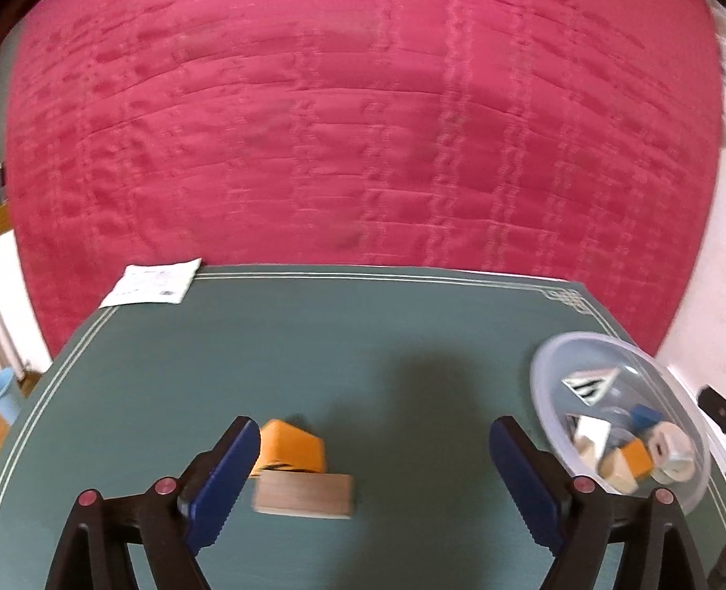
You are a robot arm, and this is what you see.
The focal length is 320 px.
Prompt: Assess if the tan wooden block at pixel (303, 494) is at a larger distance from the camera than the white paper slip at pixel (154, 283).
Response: no

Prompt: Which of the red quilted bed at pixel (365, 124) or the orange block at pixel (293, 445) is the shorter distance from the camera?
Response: The orange block, it seems.

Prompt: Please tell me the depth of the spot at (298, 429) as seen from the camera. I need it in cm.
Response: 21.8 cm or so.

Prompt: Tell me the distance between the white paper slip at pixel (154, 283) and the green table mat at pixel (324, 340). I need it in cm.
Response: About 28.0 cm, straight-line.

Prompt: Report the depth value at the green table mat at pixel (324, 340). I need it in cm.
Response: About 31.0 cm from the camera.

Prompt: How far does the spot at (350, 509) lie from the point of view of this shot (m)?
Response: Approximately 0.154 m.

